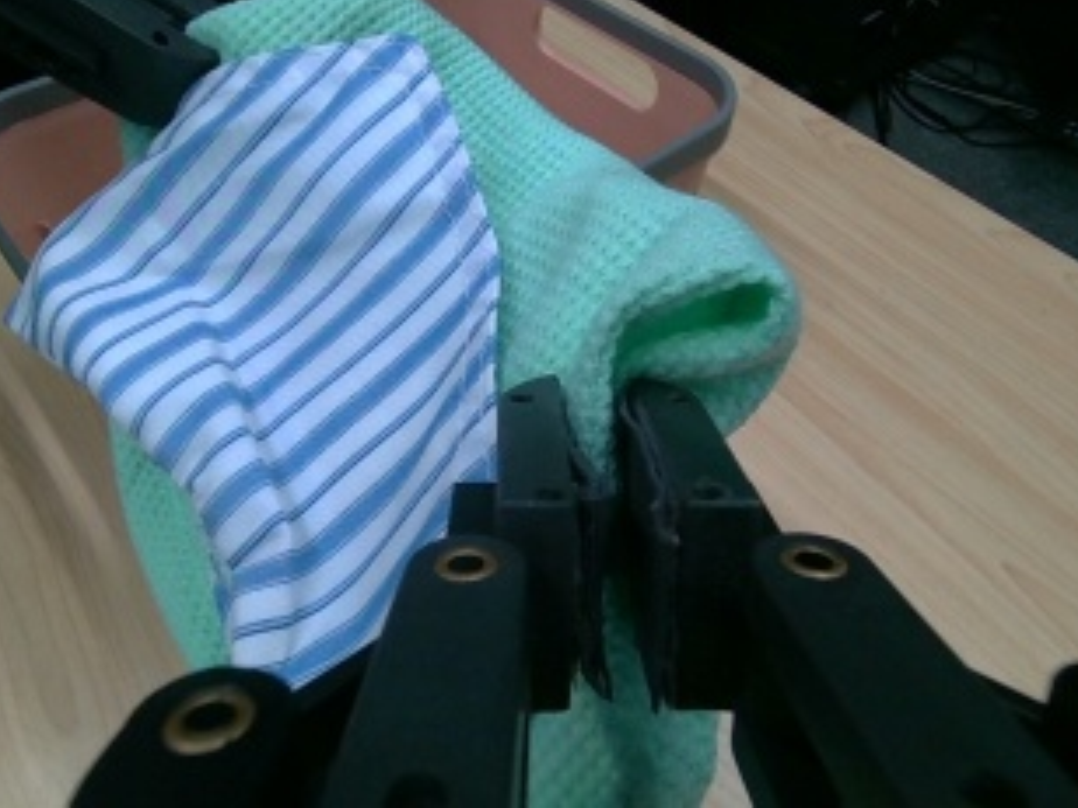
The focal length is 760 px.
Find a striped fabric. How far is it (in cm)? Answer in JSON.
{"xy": [257, 295], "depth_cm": 15.3}
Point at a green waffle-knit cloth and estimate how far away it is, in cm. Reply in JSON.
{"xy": [649, 292], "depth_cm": 10.0}
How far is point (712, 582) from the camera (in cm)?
7.5
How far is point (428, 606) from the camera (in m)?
0.064
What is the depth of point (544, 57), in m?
0.393
